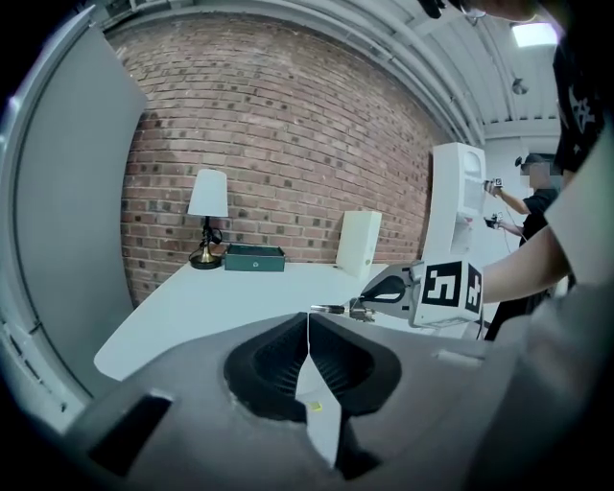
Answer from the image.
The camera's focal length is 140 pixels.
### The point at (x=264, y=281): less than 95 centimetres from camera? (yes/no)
Yes.

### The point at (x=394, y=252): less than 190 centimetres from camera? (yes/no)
Yes.

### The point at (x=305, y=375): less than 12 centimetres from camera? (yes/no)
No.

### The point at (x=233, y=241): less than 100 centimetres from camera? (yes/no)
Yes.

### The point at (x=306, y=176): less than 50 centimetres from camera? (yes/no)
No.

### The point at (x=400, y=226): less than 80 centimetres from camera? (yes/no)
No.

